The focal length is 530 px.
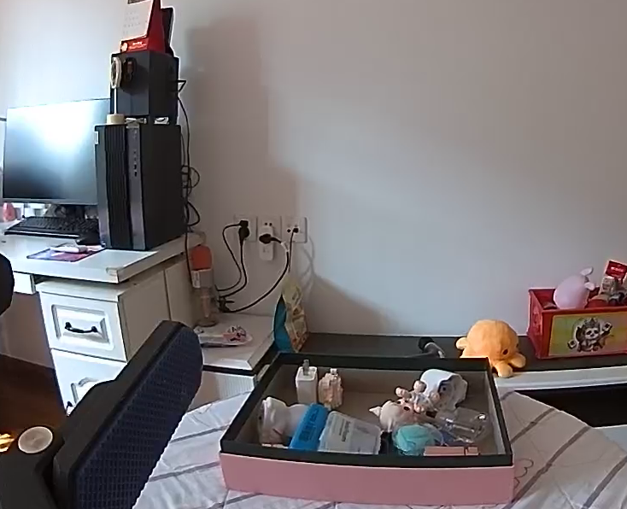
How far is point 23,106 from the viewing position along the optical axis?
1748mm

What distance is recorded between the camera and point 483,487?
17.70 inches

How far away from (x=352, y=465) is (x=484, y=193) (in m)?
1.303

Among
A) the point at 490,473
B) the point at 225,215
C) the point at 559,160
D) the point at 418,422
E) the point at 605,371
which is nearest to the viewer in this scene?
the point at 490,473

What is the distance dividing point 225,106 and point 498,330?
3.728ft

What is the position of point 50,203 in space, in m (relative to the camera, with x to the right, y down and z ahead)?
(-0.981, -0.151, 1.775)

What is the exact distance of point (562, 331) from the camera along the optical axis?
1427 millimetres

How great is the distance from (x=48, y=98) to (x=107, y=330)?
110.9 centimetres

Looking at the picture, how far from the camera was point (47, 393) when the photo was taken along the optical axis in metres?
2.045

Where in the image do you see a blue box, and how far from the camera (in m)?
(308, 427), 0.544 m

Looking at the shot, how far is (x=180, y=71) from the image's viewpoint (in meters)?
1.747

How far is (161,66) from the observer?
5.051 feet

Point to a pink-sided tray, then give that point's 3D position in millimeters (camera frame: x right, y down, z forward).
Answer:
(368, 482), at (44, 220, 472)

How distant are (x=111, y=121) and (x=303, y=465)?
1293 millimetres

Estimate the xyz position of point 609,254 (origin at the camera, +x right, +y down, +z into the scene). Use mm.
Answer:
(971, 21, 1553)

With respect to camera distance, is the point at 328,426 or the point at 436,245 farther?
the point at 436,245

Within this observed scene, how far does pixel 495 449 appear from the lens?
53.0 centimetres

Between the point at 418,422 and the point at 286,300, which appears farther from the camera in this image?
the point at 286,300

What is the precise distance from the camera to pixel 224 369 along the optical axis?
1461 millimetres

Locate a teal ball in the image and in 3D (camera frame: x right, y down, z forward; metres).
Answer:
(415, 440), at (0.100, 0.199, 0.527)

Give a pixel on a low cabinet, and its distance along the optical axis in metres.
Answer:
(582,371), 1.336 metres

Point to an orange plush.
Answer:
(492, 346)
